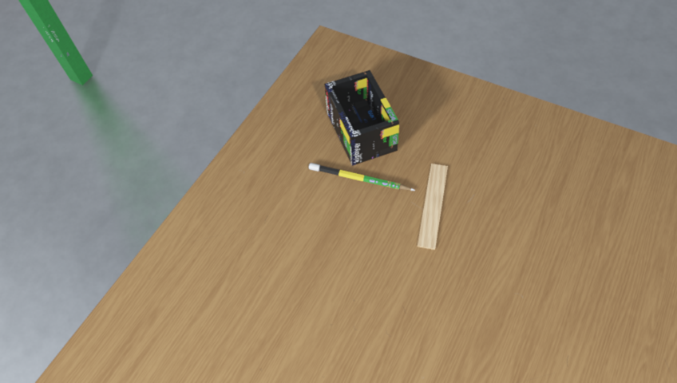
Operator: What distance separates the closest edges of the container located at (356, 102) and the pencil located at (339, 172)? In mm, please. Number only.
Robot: 14
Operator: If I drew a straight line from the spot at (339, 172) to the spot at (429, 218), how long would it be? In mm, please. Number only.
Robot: 135
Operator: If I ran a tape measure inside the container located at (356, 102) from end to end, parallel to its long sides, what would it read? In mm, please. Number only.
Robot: 85
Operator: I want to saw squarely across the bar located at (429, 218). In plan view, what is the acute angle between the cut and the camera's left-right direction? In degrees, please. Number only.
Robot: 17
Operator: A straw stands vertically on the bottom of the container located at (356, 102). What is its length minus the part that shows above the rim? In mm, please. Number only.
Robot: 55
